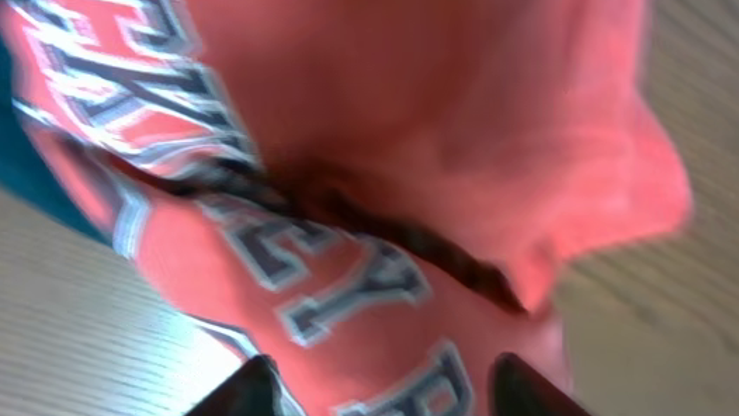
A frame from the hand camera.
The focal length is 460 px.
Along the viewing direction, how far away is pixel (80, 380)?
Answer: 27.5 cm.
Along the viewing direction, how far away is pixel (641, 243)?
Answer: 31.7 cm.
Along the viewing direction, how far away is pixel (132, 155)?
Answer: 13.2 cm.
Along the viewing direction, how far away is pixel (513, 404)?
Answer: 7.8 cm.
